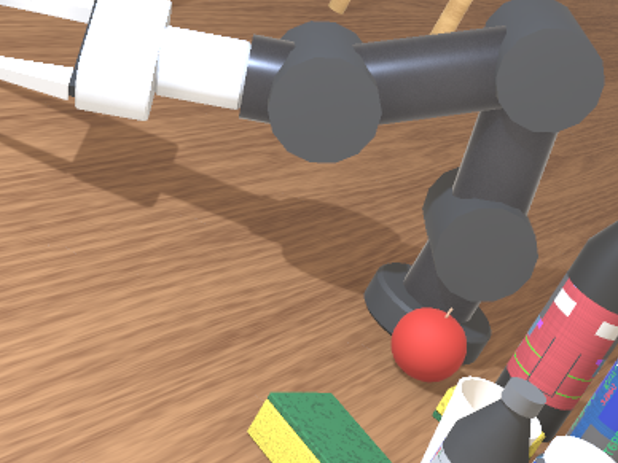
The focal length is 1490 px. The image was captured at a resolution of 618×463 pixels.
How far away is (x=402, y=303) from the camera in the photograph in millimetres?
1432

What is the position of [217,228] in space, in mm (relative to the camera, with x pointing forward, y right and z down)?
(1460, -88, -3)

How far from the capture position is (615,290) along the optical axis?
133.0 centimetres

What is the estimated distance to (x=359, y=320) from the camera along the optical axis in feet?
4.711

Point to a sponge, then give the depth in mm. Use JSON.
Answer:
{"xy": [325, 457], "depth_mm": 1093}

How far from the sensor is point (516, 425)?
40.75 inches

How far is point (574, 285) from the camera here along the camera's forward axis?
4.431 ft

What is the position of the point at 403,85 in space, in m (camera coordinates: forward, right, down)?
(1.335, 0.085, -0.131)

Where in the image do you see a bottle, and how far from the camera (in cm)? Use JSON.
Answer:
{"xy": [599, 298], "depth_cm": 133.5}

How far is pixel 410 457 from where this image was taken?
124.6 cm

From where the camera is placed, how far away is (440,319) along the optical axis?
4.468 feet

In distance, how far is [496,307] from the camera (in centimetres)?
164.6

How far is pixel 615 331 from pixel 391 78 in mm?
309

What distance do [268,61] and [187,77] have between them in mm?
73
